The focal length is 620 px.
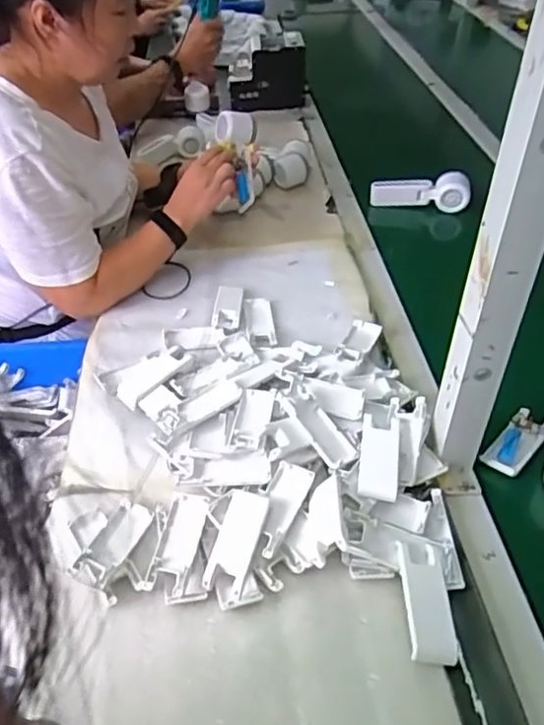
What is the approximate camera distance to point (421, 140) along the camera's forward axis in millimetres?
1639

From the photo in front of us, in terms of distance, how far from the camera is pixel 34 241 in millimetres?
823

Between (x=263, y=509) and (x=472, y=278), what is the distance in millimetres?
296

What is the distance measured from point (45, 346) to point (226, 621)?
21.03 inches

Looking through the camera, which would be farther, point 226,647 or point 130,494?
point 130,494

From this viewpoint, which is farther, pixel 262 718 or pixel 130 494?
pixel 130 494

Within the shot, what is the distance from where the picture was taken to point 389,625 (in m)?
0.57

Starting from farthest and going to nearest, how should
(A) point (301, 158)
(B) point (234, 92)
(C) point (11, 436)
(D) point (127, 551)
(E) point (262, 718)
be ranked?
1. (B) point (234, 92)
2. (A) point (301, 158)
3. (C) point (11, 436)
4. (D) point (127, 551)
5. (E) point (262, 718)

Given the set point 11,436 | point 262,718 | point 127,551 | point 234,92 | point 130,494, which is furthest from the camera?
point 234,92

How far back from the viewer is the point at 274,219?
1116mm

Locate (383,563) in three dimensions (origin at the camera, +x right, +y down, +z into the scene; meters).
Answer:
(0.100, 0.184, 0.592)

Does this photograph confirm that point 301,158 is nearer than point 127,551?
No

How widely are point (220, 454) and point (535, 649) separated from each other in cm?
33.3

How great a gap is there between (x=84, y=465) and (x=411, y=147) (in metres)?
1.34

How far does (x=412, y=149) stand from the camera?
5.480 feet

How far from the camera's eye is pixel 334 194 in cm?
117.1

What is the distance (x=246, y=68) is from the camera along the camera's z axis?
56.19 inches

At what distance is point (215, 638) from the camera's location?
0.56 metres

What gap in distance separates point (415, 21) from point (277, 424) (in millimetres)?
2118

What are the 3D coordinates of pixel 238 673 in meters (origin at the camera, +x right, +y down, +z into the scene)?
(-0.031, 0.264, 0.538)

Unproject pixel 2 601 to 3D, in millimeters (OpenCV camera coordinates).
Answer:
(-244, 215, 546)

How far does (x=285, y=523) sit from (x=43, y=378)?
50.7 centimetres

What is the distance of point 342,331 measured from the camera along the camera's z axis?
2.794 feet
